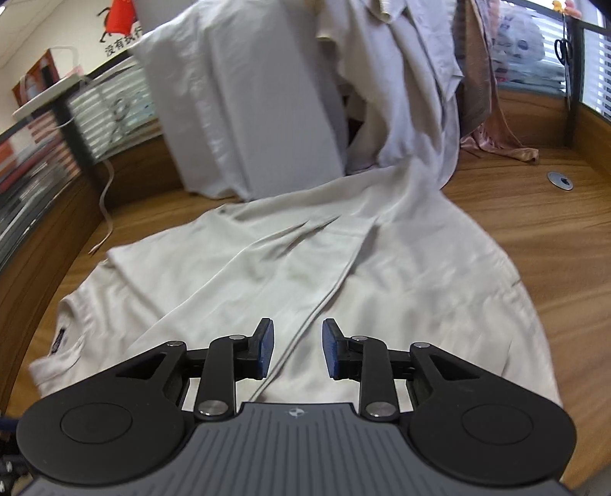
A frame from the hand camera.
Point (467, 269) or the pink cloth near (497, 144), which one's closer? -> Point (467, 269).
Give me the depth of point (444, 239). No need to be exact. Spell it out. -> Thirty-three centimetres.
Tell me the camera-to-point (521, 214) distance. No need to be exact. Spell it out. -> Thirty-four centimetres.
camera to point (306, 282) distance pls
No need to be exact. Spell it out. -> Thirty-three centimetres.
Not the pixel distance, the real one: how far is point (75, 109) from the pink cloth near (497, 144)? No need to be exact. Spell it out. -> Ninety-eight centimetres.
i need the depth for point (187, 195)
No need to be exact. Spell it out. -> Sixty centimetres.
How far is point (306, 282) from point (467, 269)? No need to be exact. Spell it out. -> Nineteen centimetres.
